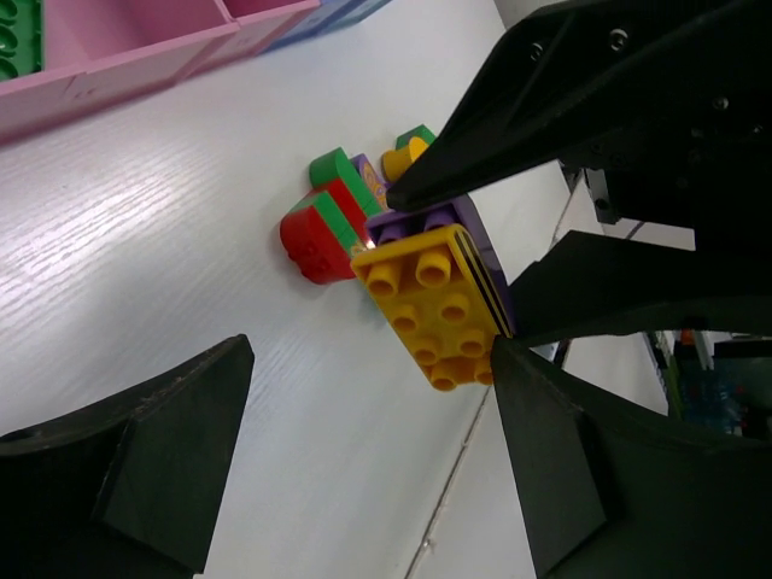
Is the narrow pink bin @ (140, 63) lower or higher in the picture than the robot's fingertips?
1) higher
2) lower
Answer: 1
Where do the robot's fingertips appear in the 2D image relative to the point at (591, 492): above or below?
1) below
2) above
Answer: 2
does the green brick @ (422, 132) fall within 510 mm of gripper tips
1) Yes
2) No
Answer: 1
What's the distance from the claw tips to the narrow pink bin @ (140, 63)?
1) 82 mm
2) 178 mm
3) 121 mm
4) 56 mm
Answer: 2
